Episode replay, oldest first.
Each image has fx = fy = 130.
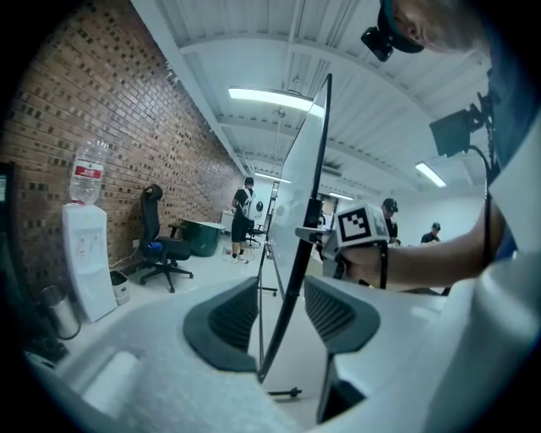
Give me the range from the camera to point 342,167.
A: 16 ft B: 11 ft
B
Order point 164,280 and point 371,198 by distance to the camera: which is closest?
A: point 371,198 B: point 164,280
B
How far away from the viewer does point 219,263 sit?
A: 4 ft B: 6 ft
B
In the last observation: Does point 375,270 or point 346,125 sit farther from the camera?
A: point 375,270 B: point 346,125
B
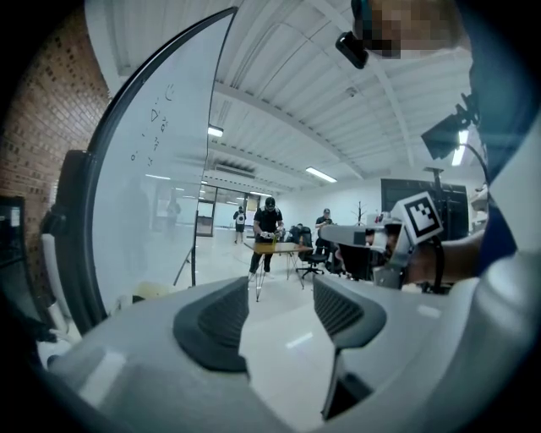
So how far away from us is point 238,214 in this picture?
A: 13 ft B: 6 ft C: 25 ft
A
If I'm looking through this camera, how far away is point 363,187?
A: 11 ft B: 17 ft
A
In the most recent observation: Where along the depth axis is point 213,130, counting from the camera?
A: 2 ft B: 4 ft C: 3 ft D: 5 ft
D
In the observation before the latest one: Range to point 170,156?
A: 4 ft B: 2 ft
A
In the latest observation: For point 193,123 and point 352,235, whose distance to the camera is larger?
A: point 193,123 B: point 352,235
A
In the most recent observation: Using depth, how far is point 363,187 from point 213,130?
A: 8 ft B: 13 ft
B
